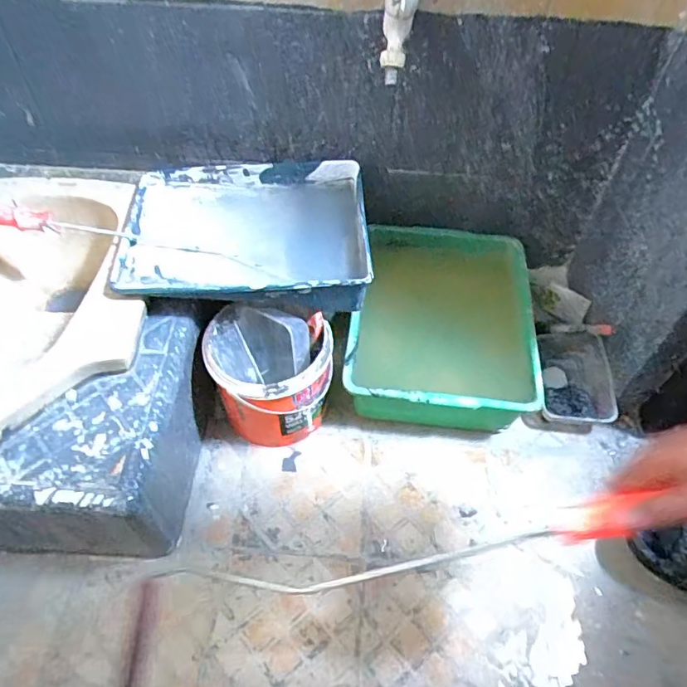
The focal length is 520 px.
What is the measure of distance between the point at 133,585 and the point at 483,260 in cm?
80.6

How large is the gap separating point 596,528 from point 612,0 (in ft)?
2.43

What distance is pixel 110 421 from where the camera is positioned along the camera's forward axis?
26.04 inches

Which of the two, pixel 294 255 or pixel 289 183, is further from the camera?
pixel 289 183

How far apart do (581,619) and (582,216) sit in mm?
693

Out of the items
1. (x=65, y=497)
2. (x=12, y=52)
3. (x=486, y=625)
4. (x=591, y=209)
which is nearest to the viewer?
(x=65, y=497)

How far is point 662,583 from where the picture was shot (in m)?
0.74

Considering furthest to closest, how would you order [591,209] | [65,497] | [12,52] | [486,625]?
[591,209] > [12,52] > [486,625] > [65,497]

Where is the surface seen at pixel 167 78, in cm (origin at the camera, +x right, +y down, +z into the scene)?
(-28.1, -42.3, 82.9)

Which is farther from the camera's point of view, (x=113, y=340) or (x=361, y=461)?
(x=361, y=461)

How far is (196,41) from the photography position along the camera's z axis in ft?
2.54

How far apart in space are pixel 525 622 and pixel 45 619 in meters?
0.66

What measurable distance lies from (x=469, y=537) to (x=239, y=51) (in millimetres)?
810

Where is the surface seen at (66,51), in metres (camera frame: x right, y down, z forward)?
(-0.428, -0.451, 0.804)

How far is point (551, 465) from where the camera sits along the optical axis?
0.86 metres

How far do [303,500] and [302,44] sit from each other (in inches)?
27.39

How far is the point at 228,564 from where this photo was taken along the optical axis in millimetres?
746

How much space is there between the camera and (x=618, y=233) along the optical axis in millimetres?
870

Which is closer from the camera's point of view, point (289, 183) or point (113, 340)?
point (113, 340)

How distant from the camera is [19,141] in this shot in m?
0.95

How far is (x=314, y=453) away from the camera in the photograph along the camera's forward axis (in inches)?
34.05

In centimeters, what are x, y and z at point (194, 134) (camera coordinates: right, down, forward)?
(-26.0, -36.5, 90.8)

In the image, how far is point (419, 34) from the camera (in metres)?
0.76
